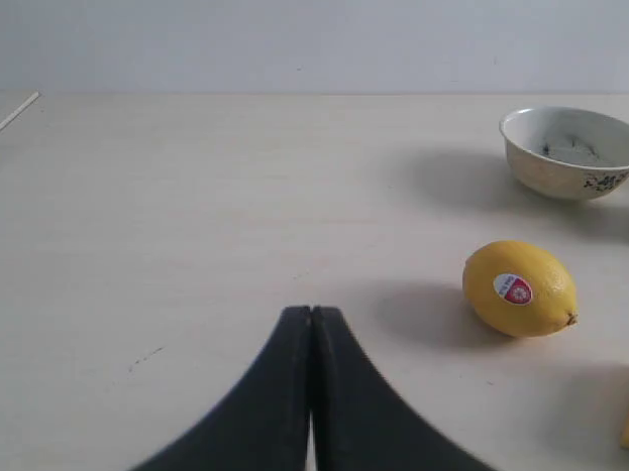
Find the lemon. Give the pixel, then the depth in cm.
(x=520, y=288), 30.0 cm

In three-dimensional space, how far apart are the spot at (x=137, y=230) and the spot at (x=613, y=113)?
My estimate is 56.8 cm.

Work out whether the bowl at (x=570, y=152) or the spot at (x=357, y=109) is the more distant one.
I'd go with the spot at (x=357, y=109).

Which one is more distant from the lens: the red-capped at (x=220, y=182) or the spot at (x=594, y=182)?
I can't answer that: there isn't a red-capped in the photo.

